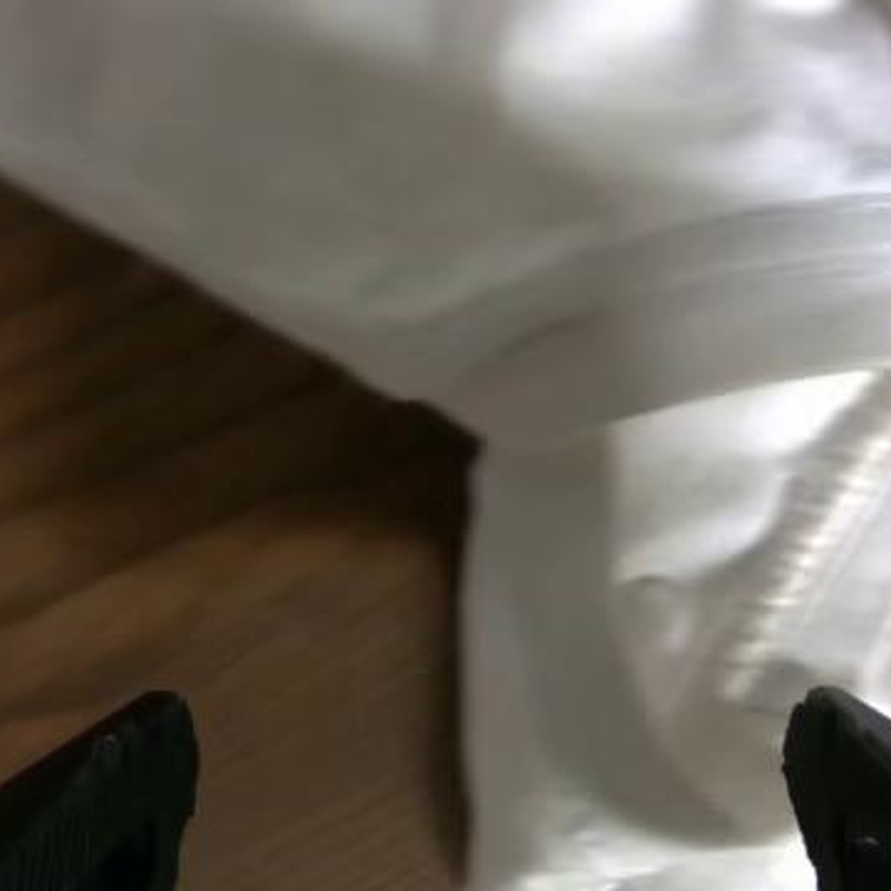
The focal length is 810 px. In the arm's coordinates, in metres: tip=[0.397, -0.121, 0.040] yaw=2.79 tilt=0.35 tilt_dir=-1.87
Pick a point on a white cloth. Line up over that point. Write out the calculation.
White cloth: at (612, 214)
Going straight down, the gripper lands at: (490, 648)
Error right in the picture ~ 0.016 m
Error up in the picture ~ 0.062 m
Picture right, in the arm's axes = (cos(yaw), sin(yaw)) = (cos(2.79), sin(2.79)) = (-0.939, 0.344)
Picture up, in the arm's axes = (-sin(yaw), cos(yaw)) = (-0.344, -0.939)
Move = error right * picture right + error up * picture up = 0.016 * (-0.939, 0.344) + 0.062 * (-0.344, -0.939) = (-0.036, -0.053) m
New position = tip + move = (0.397, -0.121) + (-0.036, -0.053) = (0.361, -0.174) m
Length of the move = sqrt((-0.036)**2 + (-0.053)**2) = 0.064 m
Lined up already (within 0.02 m)? 0.064 >= 0.02, so no
